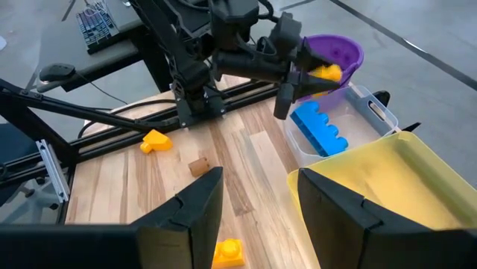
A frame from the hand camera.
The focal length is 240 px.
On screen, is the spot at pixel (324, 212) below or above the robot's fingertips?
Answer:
below
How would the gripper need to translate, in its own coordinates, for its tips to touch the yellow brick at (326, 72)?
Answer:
139 mm right, 10 mm up, 327 mm forward
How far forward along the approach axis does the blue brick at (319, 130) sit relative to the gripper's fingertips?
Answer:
around 384 mm
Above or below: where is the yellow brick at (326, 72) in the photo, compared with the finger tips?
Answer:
above
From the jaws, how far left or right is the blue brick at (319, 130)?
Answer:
158 mm right
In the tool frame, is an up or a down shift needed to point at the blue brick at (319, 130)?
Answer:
down
